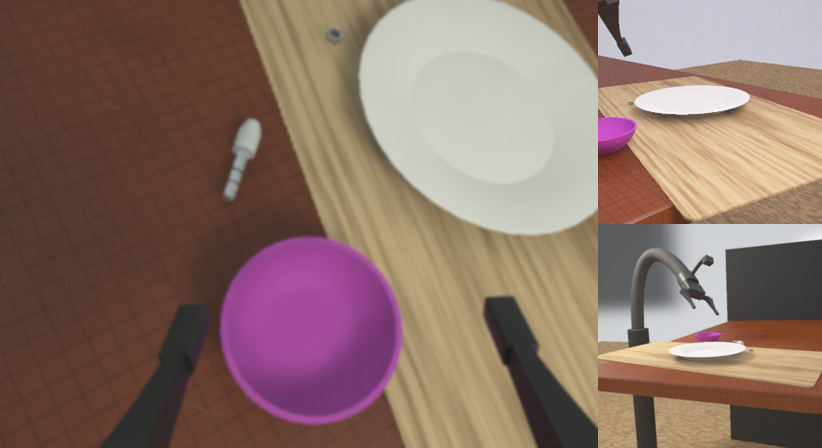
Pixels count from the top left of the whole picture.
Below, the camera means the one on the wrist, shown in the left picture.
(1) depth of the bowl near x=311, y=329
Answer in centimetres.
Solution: Its depth is about 24.5 cm.
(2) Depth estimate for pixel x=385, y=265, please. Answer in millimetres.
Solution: Around 270 mm.
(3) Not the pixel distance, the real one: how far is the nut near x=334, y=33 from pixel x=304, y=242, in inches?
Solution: Approximately 6.4 in.
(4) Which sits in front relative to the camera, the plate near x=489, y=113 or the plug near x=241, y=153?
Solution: The plug is closer to the camera.
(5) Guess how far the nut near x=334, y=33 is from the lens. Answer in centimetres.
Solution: It's 32.3 cm away.
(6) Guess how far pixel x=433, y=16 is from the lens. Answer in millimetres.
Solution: Depth: 330 mm.
